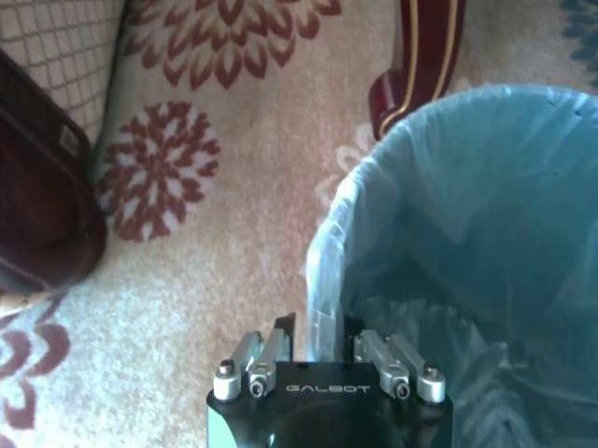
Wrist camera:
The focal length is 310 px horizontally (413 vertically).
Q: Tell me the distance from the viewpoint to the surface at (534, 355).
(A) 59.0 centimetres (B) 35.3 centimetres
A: B
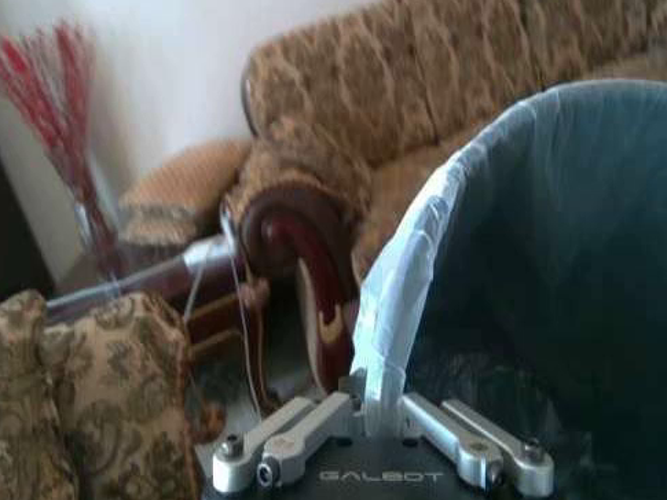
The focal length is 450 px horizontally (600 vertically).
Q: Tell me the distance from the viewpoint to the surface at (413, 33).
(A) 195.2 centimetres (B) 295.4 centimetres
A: A
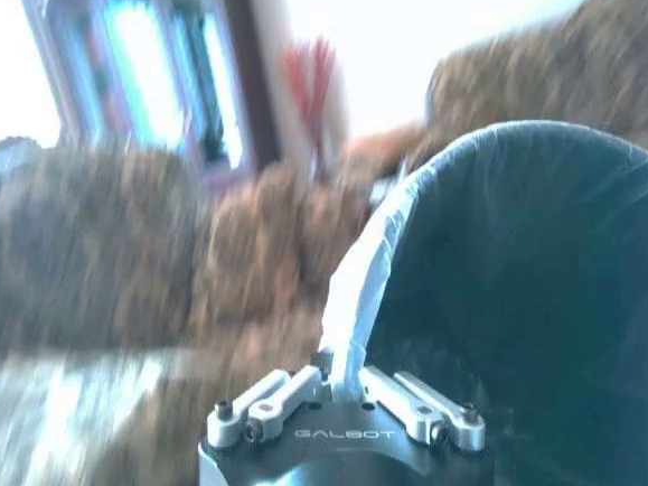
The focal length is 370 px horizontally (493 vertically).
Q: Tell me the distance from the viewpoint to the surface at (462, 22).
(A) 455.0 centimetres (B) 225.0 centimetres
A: B
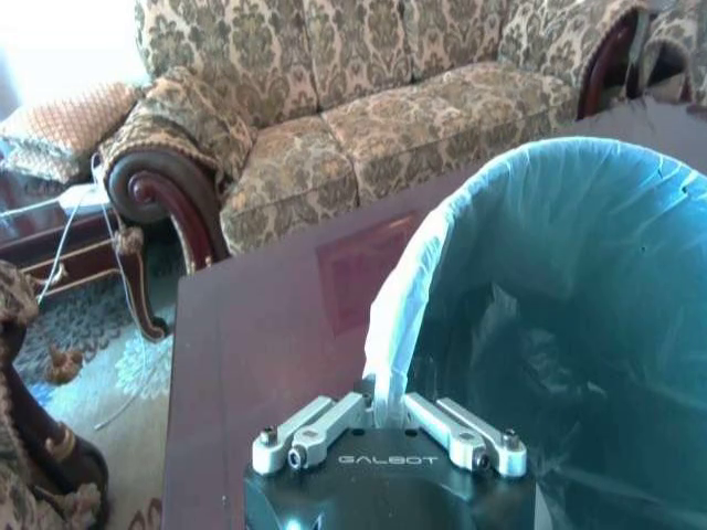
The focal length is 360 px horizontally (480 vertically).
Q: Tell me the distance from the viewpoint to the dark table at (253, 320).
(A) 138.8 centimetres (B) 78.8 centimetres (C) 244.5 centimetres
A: B
